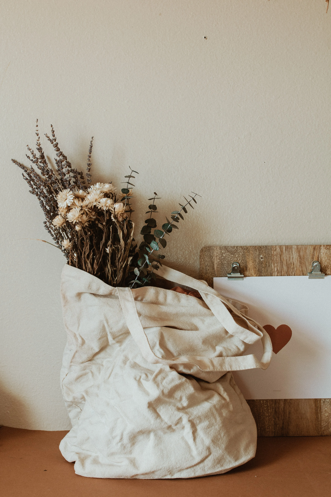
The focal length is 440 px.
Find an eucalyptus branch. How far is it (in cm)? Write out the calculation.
Pixel: (161, 240)
Opposite edges: (133, 287), (192, 192)
Size in the image = sqrt((192 - 133)^2 + (287 - 192)^2) = 112 px
Actual size: about 19.0 cm
Depth = focal length * actual size / size in the image = 440 * 19.0 / 112 = 74.6 cm
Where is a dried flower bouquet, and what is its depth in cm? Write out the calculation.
Pixel: (97, 220)
Opposite edges: (12, 159), (155, 275)
Size in the image = sqrt((155 - 12)^2 + (275 - 159)^2) = 184 px
Actual size: about 31.0 cm
Depth = focal length * actual size / size in the image = 440 * 31.0 / 184 = 74.1 cm
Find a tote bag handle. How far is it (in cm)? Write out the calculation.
Pixel: (216, 310)
Opposite edges: (119, 298), (271, 357)
Size in the image = sqrt((271 - 119)^2 + (357 - 298)^2) = 163 px
Actual size: about 26.1 cm
Depth = focal length * actual size / size in the image = 440 * 26.1 / 163 = 70.5 cm
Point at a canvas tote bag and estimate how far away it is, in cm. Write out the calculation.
Pixel: (155, 378)
Opposite edges: (67, 265), (219, 472)
Size in the image = sqrt((219 - 67)^2 + (472 - 265)^2) = 257 px
Actual size: about 41.3 cm
Depth = focal length * actual size / size in the image = 440 * 41.3 / 257 = 70.7 cm
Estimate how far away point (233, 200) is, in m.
0.83
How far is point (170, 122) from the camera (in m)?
0.82
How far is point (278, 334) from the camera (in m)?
0.82
